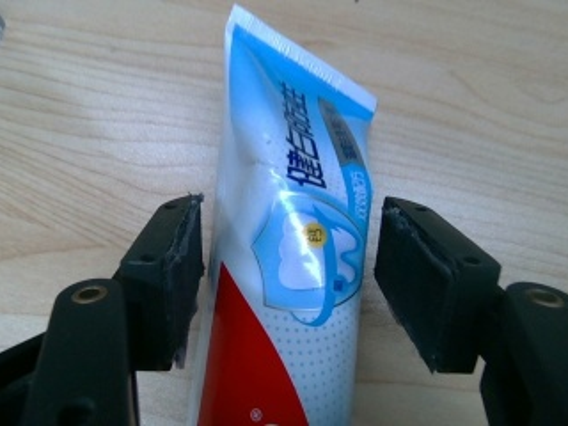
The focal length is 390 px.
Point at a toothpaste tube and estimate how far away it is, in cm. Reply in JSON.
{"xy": [274, 378], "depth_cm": 7.7}
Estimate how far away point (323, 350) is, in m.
0.080
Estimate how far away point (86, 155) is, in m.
0.133
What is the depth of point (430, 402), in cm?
10.9
